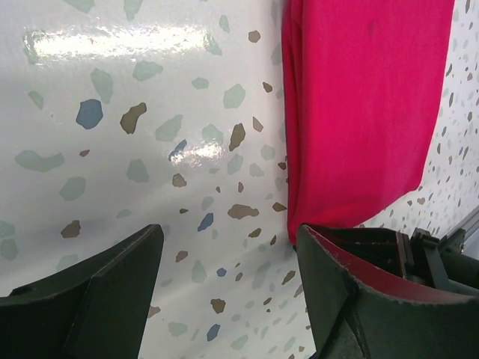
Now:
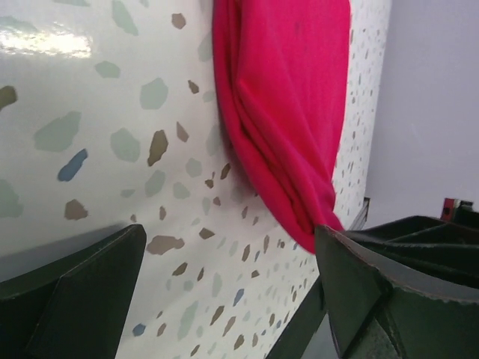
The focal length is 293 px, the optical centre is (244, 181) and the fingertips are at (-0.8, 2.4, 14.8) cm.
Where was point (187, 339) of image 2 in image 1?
[260, 290]
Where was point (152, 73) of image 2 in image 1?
[232, 81]
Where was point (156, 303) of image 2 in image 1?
[234, 255]
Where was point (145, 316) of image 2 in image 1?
[226, 263]
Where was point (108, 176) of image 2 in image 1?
[200, 158]
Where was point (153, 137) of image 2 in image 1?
[233, 129]
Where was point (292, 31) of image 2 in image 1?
[363, 32]
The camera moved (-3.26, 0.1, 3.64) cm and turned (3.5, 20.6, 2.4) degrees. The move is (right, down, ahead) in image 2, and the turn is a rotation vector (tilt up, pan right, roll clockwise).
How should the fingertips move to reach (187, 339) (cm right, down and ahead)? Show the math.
In image 1: (260, 290)
Lens distortion: small
Without the rotation = (260, 290) rotated by (-3.5, -20.6, -2.4) degrees = (156, 318)
Disparity in x = 156 - 187 = -31 px
Pixels from centre = 156 - 244 = -88 px
Depth = (focal length * move right - pixels from centre * move ahead) / disparity = (293 * (-3.26) - (-88) * 3.64) / (-31) = (-955.18 - (-320.32)) / (-31) = -634.86 / (-31) = 20.5 cm
Right of the camera = (x - centre x) * depth / focal length = (187 - 244) * 20.5 / 293 = -4.0 cm
Down from the camera = (y - centre y) * depth / focal length = (339 - 181) * 20.5 / 293 = 11.1 cm
From the fingertips = (right, down, depth) - fingertips = (-4.0, 11.1, 20.5) - (-0.8, 2.4, 14.8) = (-3.2, 8.7, 5.7) cm
Between the fingers? no
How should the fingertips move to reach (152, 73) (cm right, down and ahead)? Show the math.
In image 1: (232, 81)
Lens distortion: small
Without the rotation = (232, 81) rotated by (-3.5, -20.6, -2.4) degrees = (117, 96)
Disparity in x = 117 - 152 = -35 px
Pixels from centre = 117 - 244 = -127 px
Depth = (focal length * move right - pixels from centre * move ahead) / disparity = (293 * (-3.26) - (-127) * 3.64) / (-35) = (-955.18 - (-462.28)) / (-35) = -492.9 / (-35) = 14.1 cm
Right of the camera = (x - centre x) * depth / focal length = (152 - 244) * 14.1 / 293 = -4.4 cm
Down from the camera = (y - centre y) * depth / focal length = (73 - 181) * 14.1 / 293 = -5.2 cm
From the fingertips = (right, down, depth) - fingertips = (-4.4, -5.2, 14.1) - (-0.8, 2.4, 14.8) = (-3.6, -7.6, -0.7) cm
Between the fingers? no
